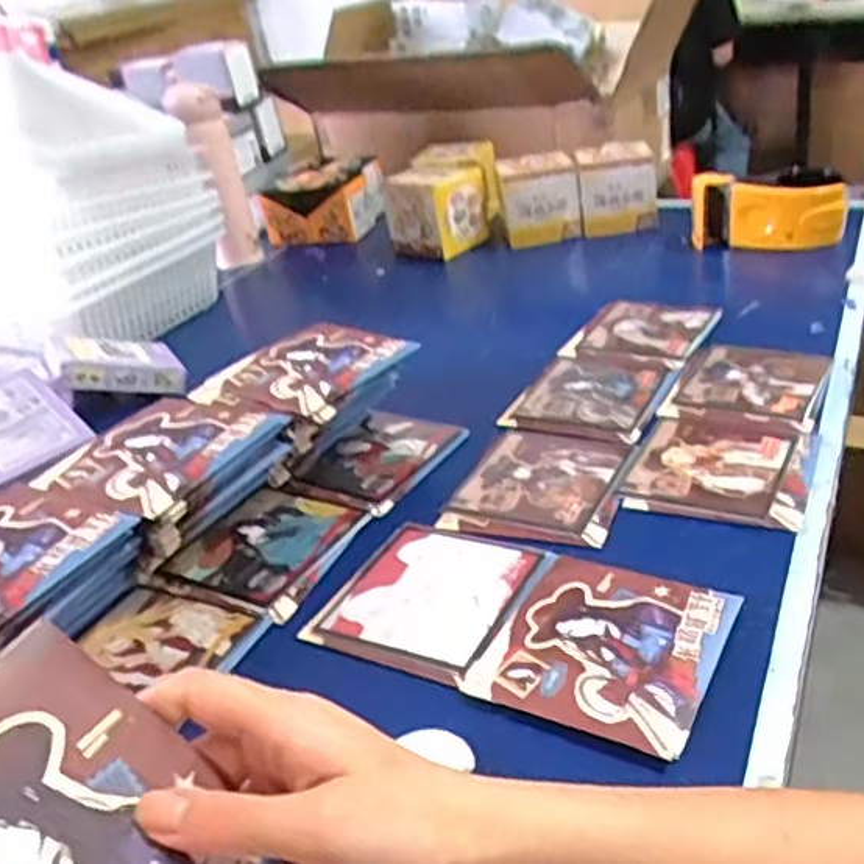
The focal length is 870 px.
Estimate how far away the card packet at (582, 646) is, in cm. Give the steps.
Endpoints: (507, 613), (711, 682)
True span ≈ 11.8 cm
Span in the image = √((711 − 507)² + (682 − 613)²) = 215 px
Depth = focal length × true span ÷ span in the image = 870 × 11.8 ÷ 215 = 47.7 cm
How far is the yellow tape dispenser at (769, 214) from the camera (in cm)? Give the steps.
Endpoints: (691, 209), (848, 209)
True span ≈ 17.1 cm
Span in the image = 848 − 691 = 157 px
Depth = focal length × true span ÷ span in the image = 870 × 17.1 ÷ 157 = 94.8 cm
